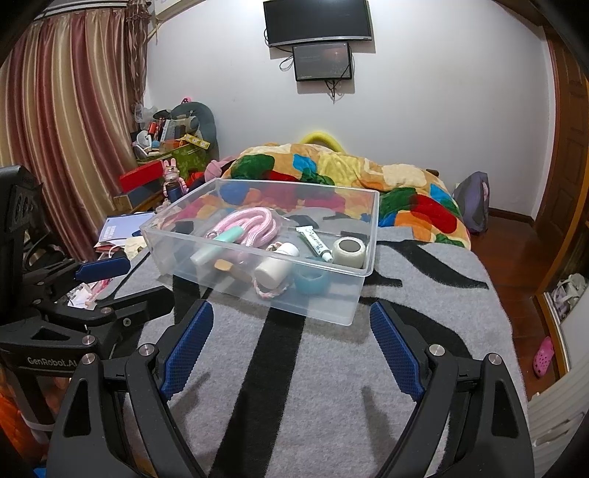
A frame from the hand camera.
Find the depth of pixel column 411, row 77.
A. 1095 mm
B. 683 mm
A
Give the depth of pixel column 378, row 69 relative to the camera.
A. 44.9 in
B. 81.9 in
A
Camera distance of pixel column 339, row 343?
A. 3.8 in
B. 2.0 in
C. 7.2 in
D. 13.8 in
C
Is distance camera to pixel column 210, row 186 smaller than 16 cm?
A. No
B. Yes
A
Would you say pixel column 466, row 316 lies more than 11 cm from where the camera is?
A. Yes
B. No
A
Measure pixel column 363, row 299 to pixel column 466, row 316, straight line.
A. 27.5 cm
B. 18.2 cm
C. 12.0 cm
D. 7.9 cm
C
